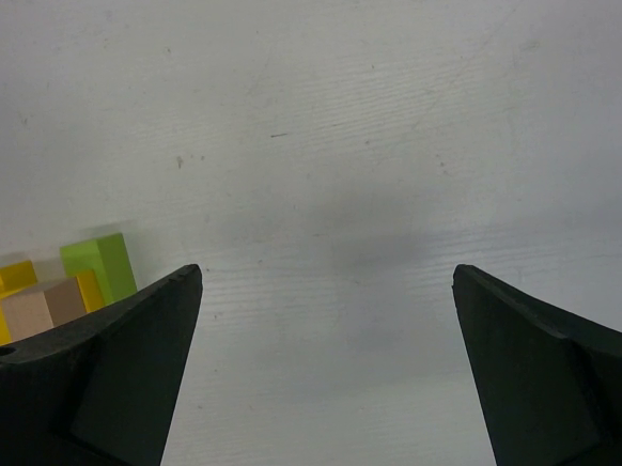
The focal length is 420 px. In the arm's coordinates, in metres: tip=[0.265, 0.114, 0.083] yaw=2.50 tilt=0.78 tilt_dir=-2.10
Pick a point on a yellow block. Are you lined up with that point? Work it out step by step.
Yellow block: at (88, 284)
Going straight down, the gripper lands at: (348, 229)
Error right in the picture: about -0.141 m
Error up in the picture: about -0.030 m
Picture right, in the arm's axes = (cos(yaw), sin(yaw)) = (cos(2.50), sin(2.50)) = (-0.801, 0.598)
Picture up, in the arm's axes = (-sin(yaw), cos(yaw)) = (-0.598, -0.801)
Move = error right * picture right + error up * picture up = -0.141 * (-0.801, 0.598) + (-0.030) * (-0.598, -0.801) = (0.131, -0.060) m
New position = tip + move = (0.265, 0.114) + (0.131, -0.060) = (0.396, 0.054) m
Distance to move = sqrt(0.131^2 + (-0.060)^2) = 0.144 m
Lined up (within 0.02 m)? 0.144 >= 0.02, so no
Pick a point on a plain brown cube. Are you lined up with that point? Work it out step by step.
Plain brown cube: at (43, 306)
Going straight down, the gripper lands at: (348, 229)
Error right in the picture: about -0.146 m
Error up in the picture: about -0.033 m
Picture right, in the arm's axes = (cos(yaw), sin(yaw)) = (cos(2.50), sin(2.50)) = (-0.801, 0.598)
Picture up, in the arm's axes = (-sin(yaw), cos(yaw)) = (-0.598, -0.801)
Move = error right * picture right + error up * picture up = -0.146 * (-0.801, 0.598) + (-0.033) * (-0.598, -0.801) = (0.137, -0.061) m
New position = tip + move = (0.265, 0.114) + (0.137, -0.061) = (0.402, 0.053) m
Distance to move = sqrt(0.137^2 + (-0.061)^2) = 0.150 m
Lined up (within 0.02 m)? 0.150 >= 0.02, so no
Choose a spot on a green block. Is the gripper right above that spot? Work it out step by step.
Green block: at (103, 254)
Going straight down, the gripper lands at: (348, 229)
Error right in the picture: about -0.139 m
Error up in the picture: about -0.015 m
Picture right, in the arm's axes = (cos(yaw), sin(yaw)) = (cos(2.50), sin(2.50)) = (-0.801, 0.598)
Picture up, in the arm's axes = (-sin(yaw), cos(yaw)) = (-0.598, -0.801)
Move = error right * picture right + error up * picture up = -0.139 * (-0.801, 0.598) + (-0.015) * (-0.598, -0.801) = (0.120, -0.071) m
New position = tip + move = (0.265, 0.114) + (0.120, -0.071) = (0.385, 0.043) m
Distance to move = sqrt(0.120^2 + (-0.071)^2) = 0.139 m
Lined up (within 0.02 m)? 0.139 >= 0.02, so no
